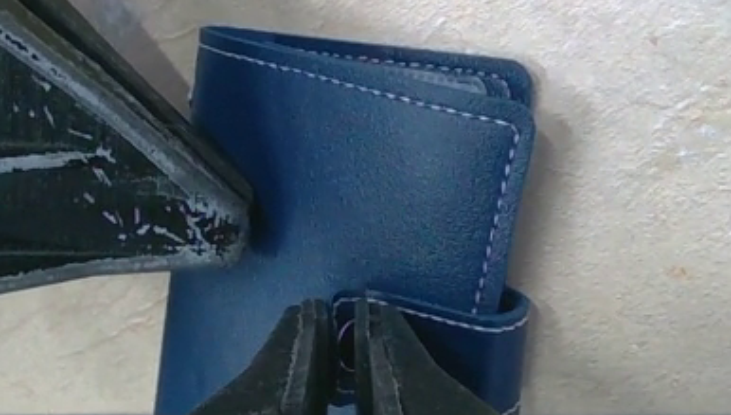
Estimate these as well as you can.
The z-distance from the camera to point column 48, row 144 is 13.9 cm.
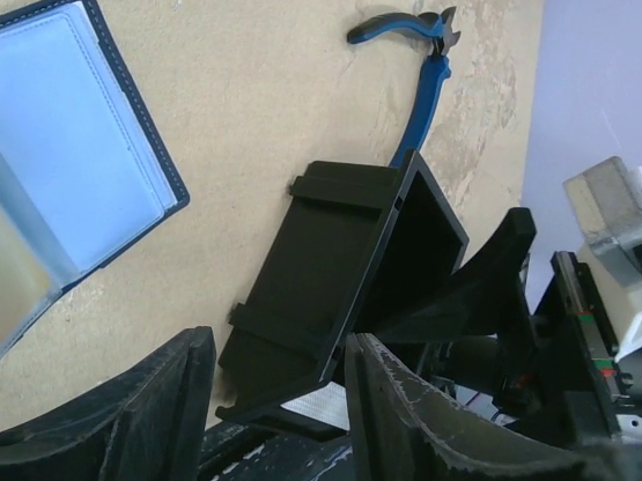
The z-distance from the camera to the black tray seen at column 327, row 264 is 28.5 cm.
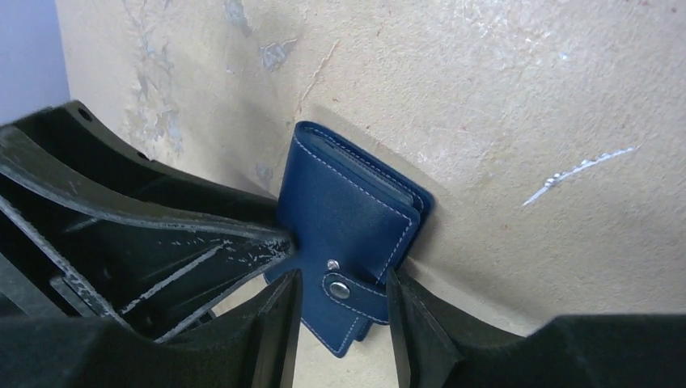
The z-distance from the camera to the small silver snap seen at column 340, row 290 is 16.4 cm.
